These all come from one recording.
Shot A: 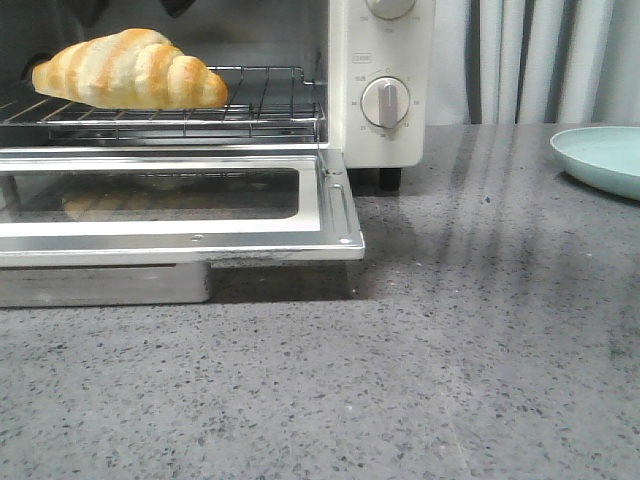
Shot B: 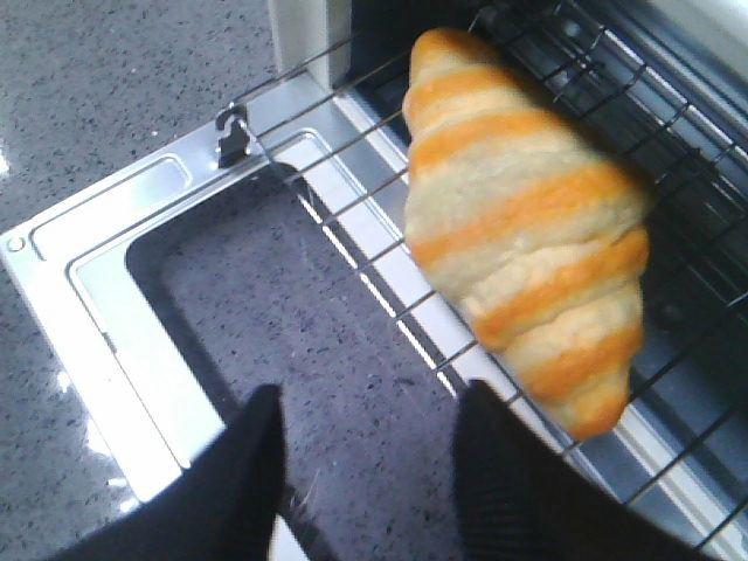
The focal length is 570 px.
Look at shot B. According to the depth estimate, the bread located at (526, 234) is 16.7 cm from the camera.
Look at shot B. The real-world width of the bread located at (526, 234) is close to 6.5 cm.
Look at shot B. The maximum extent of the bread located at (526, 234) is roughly 11.2 cm.
